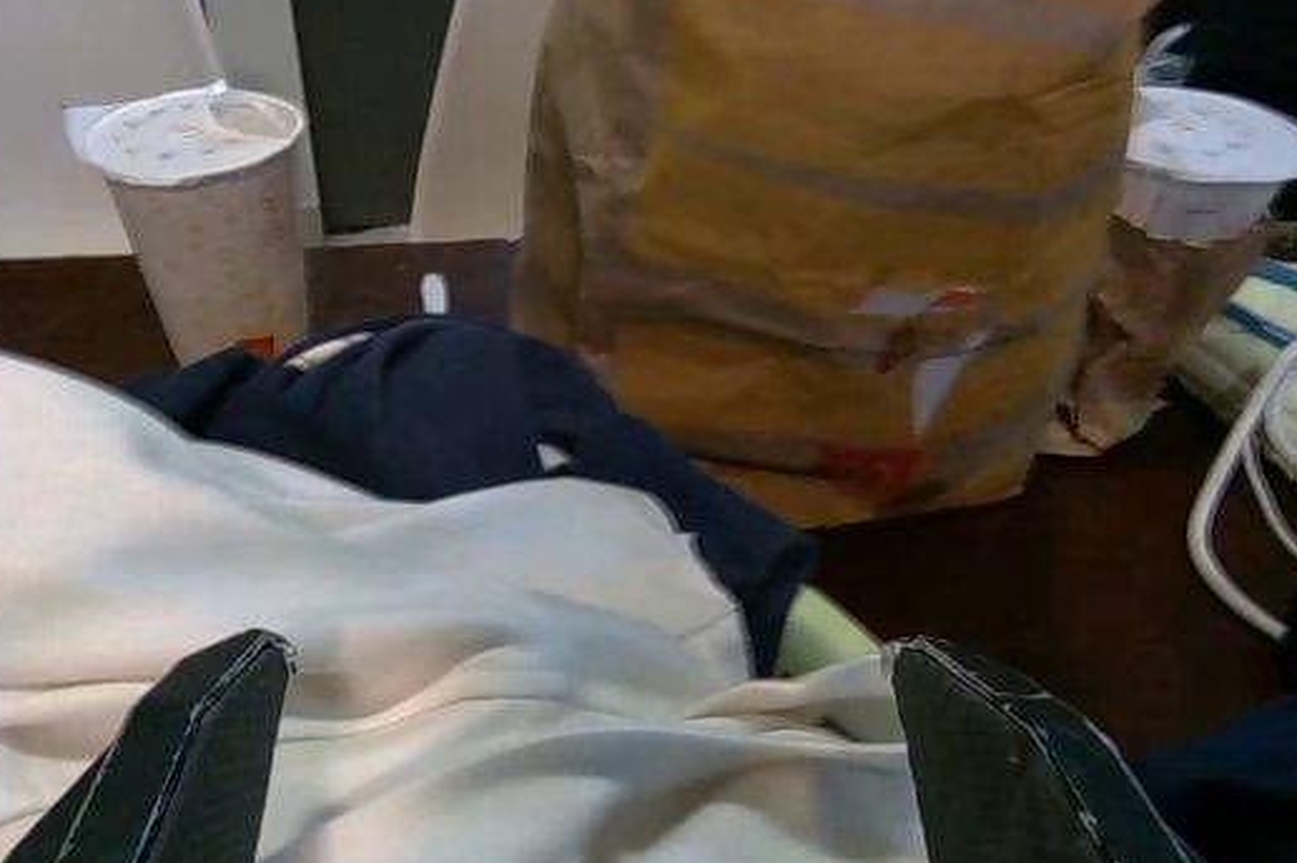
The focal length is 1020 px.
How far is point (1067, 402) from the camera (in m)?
0.429
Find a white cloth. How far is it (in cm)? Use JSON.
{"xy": [538, 778], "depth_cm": 12.1}
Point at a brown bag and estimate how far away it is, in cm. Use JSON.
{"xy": [829, 151], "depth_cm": 24.8}
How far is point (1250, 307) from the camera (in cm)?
46.2
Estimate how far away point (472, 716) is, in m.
0.134
